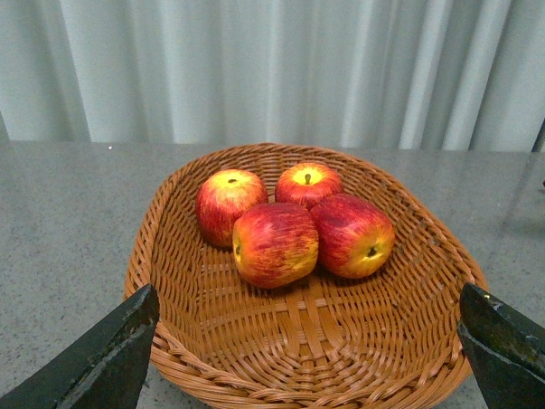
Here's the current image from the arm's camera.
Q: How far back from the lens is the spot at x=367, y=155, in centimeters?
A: It's roughly 62.5 cm from the lens.
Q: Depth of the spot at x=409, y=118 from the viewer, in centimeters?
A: Around 63.5 cm.
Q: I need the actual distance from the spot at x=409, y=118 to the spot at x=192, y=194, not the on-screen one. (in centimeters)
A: 43.9 cm or so.
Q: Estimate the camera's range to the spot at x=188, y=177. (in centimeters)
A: About 37.6 cm.
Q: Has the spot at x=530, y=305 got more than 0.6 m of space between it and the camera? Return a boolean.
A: False
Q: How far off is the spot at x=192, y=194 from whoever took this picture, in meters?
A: It's about 0.374 m away.
